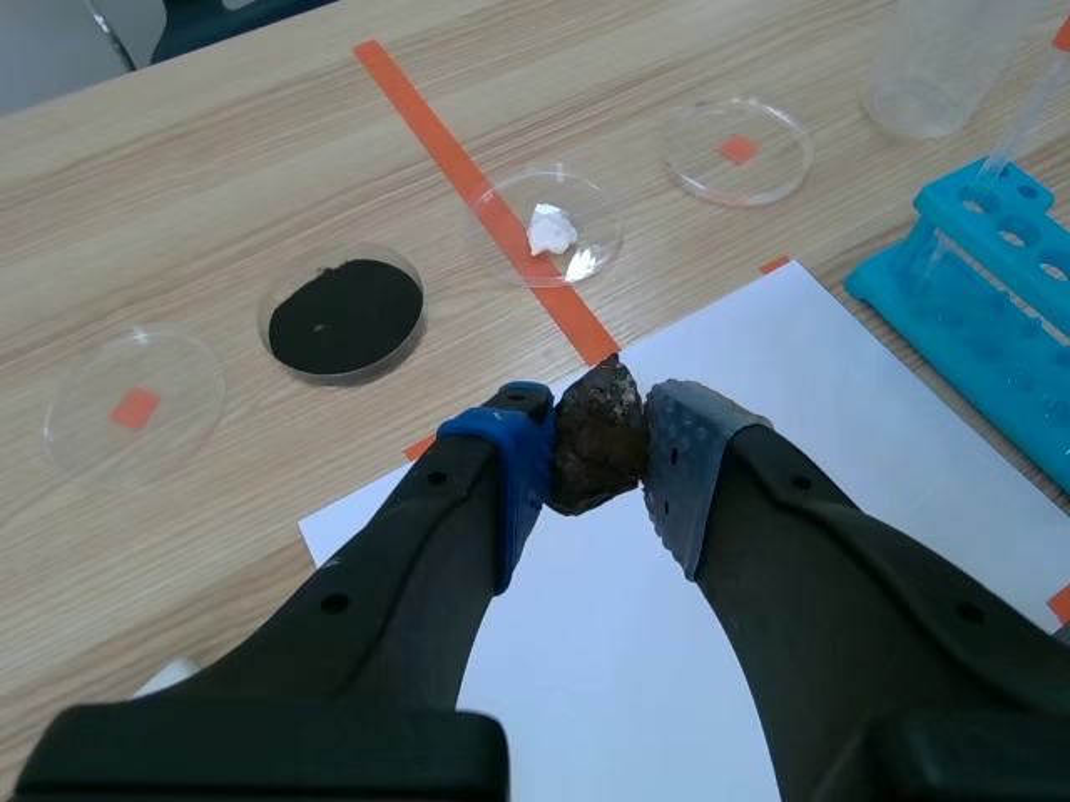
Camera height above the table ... 11 inches
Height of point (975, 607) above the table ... 8 inches
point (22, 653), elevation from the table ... 0 inches
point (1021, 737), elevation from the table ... 9 inches
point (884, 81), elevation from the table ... 1 inch
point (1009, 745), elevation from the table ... 9 inches
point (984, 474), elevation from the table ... 0 inches
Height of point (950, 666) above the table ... 8 inches
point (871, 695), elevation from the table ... 8 inches
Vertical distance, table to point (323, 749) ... 9 inches
